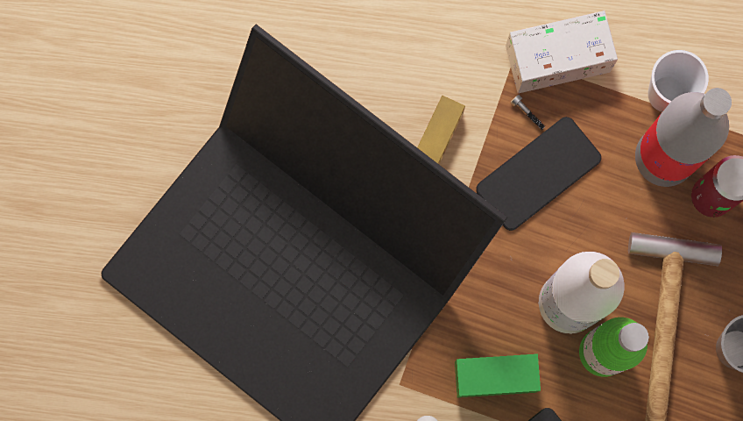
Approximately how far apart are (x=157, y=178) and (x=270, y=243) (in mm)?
165

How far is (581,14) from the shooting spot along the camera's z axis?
6.573 ft

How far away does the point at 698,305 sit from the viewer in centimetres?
194.4

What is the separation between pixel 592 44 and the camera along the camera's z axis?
1929mm

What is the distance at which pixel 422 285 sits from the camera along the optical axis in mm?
1936

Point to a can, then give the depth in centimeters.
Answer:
(719, 188), 183.2 centimeters

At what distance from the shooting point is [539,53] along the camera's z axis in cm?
192.7

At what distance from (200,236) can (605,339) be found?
20.21 inches

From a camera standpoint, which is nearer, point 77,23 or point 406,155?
point 406,155

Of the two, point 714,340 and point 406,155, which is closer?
point 406,155

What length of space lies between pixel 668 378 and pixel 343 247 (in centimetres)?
42.3

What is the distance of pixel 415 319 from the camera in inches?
75.96

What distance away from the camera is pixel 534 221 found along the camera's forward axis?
196.1cm

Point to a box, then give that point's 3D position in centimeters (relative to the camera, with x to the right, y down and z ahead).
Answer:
(561,52), at (23.1, -19.2, 192.8)

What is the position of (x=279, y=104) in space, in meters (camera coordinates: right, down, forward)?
(-0.107, -0.123, 1.853)

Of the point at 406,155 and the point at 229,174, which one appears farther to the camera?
the point at 229,174

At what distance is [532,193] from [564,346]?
19.2cm

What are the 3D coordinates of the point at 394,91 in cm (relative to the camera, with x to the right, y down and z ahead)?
(2.9, -14.9, 198.7)

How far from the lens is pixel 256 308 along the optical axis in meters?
1.932
